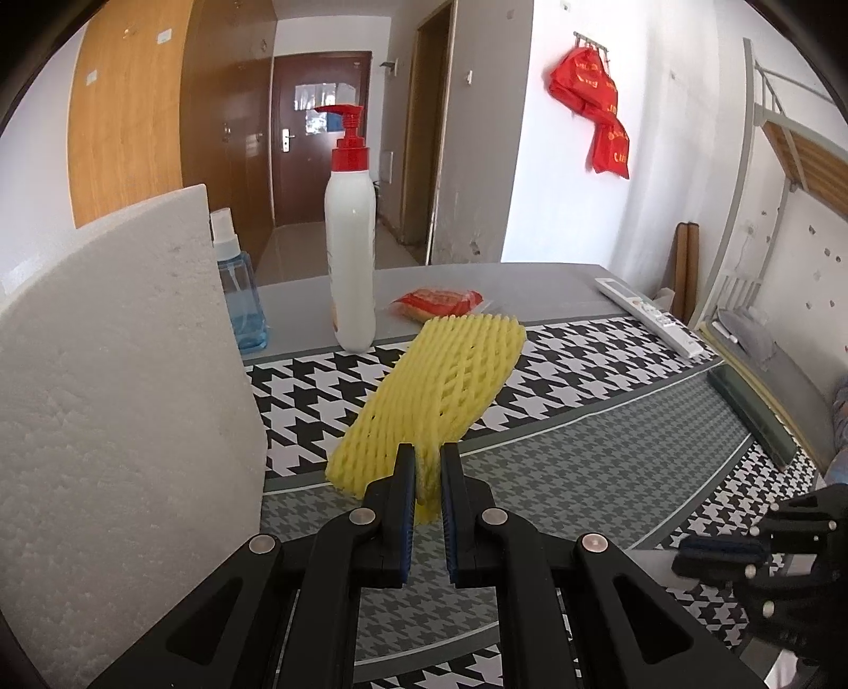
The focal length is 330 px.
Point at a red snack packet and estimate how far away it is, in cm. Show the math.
Location: (422, 305)
Opposite edges: (398, 309), (481, 295)
Apparent span = sqrt((481 - 398)^2 + (309 - 295)^2) = 84 px
True span ≈ 8.4 cm
Distance from the camera = focal length * true span / apparent span = 330 * 8.4 / 84 = 33.0 cm
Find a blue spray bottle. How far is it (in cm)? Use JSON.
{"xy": [233, 262], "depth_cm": 21.9}
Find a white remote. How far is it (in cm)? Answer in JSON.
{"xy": [657, 321], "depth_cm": 34.2}
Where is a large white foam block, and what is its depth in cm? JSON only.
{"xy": [151, 360], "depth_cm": 7.1}
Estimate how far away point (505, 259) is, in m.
1.335
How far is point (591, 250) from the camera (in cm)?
143.7
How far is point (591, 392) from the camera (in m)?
0.256
